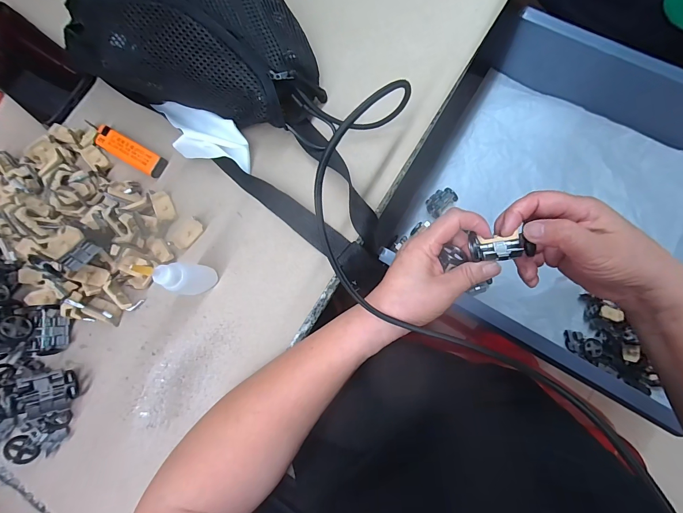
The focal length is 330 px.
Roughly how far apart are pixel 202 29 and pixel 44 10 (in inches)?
10.99

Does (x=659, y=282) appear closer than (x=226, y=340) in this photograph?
Yes

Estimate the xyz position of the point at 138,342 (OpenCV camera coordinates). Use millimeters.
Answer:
(-198, 84, 326)

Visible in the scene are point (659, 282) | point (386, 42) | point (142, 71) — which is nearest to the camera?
point (659, 282)

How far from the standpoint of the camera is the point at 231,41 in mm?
272

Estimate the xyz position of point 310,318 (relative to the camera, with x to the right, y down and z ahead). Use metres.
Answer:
(-0.029, 0.058, 0.311)

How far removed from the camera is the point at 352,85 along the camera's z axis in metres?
0.335

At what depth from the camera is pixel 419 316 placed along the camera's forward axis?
0.264 meters

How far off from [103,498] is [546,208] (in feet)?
1.550

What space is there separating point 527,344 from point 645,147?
39.1 cm

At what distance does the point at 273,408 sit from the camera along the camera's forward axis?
25.0 cm

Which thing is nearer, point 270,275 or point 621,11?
point 270,275

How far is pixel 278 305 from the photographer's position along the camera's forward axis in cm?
31.6

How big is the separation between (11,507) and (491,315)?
0.563m

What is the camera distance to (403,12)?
0.341m

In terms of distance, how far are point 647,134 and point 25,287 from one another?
85.4 centimetres

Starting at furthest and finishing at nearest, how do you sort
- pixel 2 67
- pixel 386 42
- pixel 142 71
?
pixel 2 67 → pixel 386 42 → pixel 142 71

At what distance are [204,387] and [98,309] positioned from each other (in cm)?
12.8

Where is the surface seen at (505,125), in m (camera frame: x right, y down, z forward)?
(0.280, -0.223, 0.569)

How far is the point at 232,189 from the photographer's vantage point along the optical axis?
1.105 feet

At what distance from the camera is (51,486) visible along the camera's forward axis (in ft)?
1.071

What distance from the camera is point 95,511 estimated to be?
1.036 ft

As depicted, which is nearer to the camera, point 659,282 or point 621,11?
point 659,282
